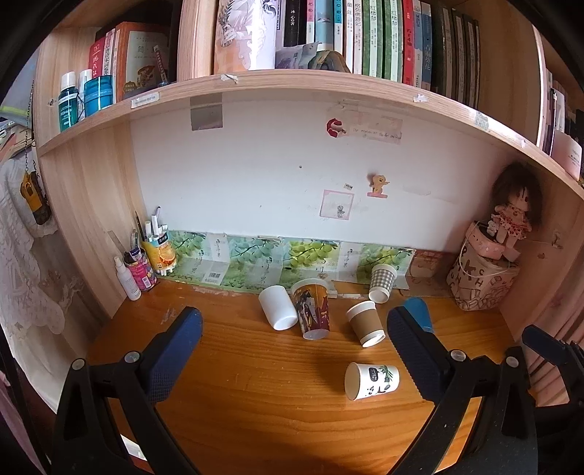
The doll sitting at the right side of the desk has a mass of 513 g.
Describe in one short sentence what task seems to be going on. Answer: A robot with two grippers seems to be about to pick up or sort the small objects lying on the wooden desk.
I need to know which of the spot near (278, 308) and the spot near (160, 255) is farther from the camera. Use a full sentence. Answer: In terms of distance to the camera, between the spot near (278, 308) and the spot near (160, 255) the larger belongs to the spot near (160, 255).
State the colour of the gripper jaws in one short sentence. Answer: The gripper jaws are black.
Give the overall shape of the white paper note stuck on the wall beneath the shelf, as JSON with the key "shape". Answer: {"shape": "square"}
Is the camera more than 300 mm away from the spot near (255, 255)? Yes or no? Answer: yes
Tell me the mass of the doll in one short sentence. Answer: The doll has a mass of 513 g.
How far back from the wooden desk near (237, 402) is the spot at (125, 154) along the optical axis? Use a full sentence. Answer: The additional distance from the camera to the spot at (125, 154), beyond the wooden desk near (237, 402), is 114 mm.
